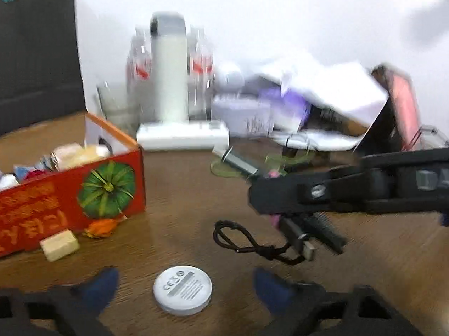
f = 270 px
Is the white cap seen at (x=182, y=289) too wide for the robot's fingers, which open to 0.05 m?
No.
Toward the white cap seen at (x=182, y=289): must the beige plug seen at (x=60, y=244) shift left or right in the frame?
Right.
